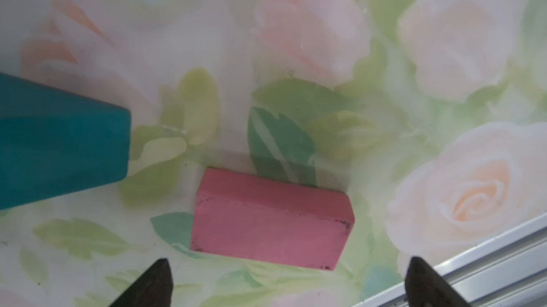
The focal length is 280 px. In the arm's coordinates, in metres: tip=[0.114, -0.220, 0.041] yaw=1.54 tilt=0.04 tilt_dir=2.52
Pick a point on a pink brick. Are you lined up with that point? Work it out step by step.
Pink brick: pixel (269, 218)
Where the gripper would land: (292, 241)
Gap right in the image ~ -0.008 m
Gap up in the image ~ 0.012 m
Image right, in the arm's axes = (cos(yaw), sin(yaw)) = (cos(1.54), sin(1.54)) = (0.031, 1.000)
Image up, in the arm's axes = (-sin(yaw), cos(yaw)) = (-1.000, 0.031)
Move = gap right * image right + gap up * image up = -0.008 * (0.031, 1.000) + 0.012 * (-1.000, 0.031) = (-0.012, -0.008) m
Target = tip + move = (0.114, -0.220) + (-0.012, -0.008) = (0.102, -0.228) m
Distance to move = sqrt((-0.012)**2 + (-0.008)**2) = 0.014 m
Lined up (within 0.02 m)? 0.014 < 0.02, so yes
